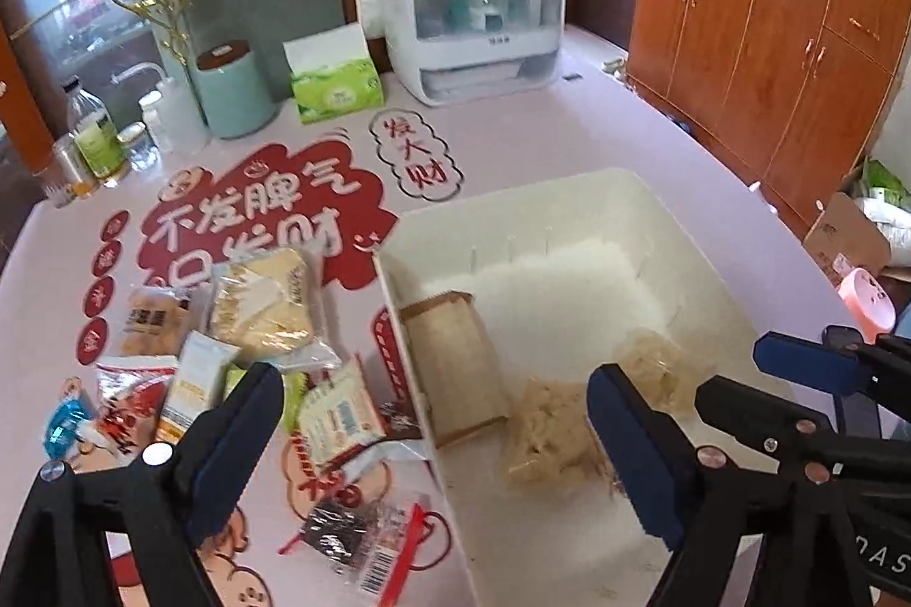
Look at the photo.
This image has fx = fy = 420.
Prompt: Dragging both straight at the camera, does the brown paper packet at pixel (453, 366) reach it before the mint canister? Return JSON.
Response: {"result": "yes"}

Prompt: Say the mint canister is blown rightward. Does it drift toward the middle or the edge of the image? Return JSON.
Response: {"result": "the middle"}

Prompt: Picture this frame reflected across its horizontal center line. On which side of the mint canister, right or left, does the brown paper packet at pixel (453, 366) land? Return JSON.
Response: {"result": "right"}

